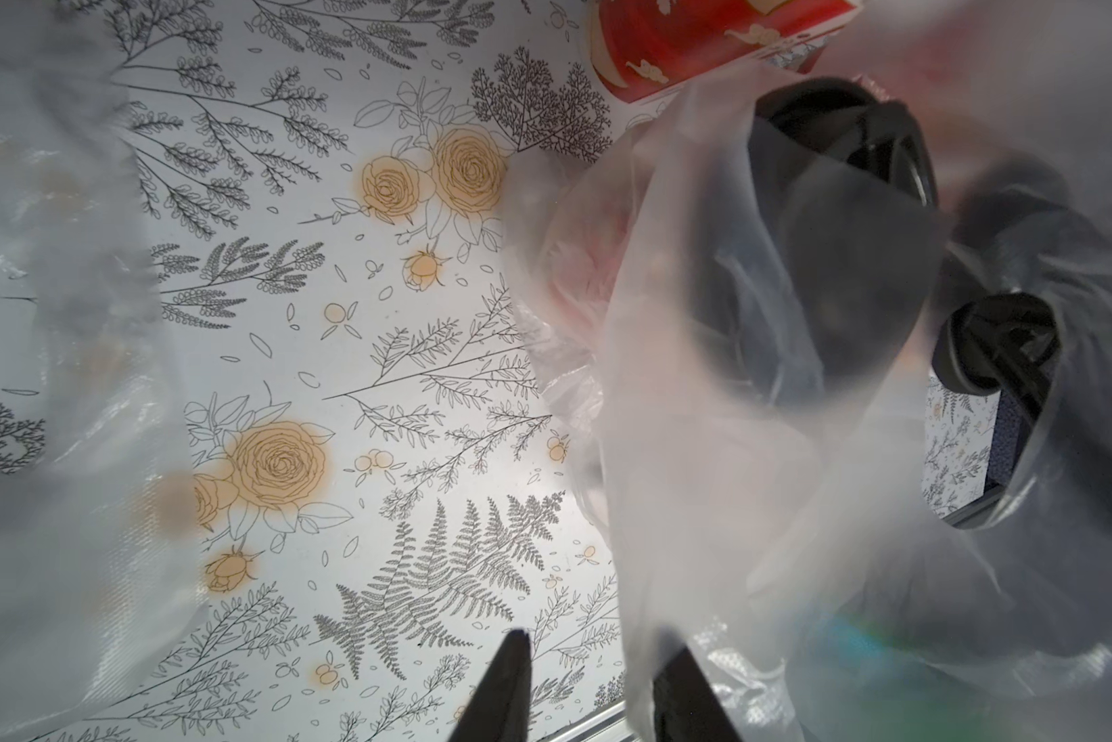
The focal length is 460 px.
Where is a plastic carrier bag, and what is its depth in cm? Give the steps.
Location: (62, 500)
Edges: (65, 22), (65, 722)
Size in pixels = 722 - 22 = 700 px
Real size ~ 28.1 cm
Distance from the camera = focal length * real size / size in pixels = 460 * 28.1 / 700 = 18.5 cm
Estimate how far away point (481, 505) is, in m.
0.29
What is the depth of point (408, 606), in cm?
27.8
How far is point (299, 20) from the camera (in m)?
0.20
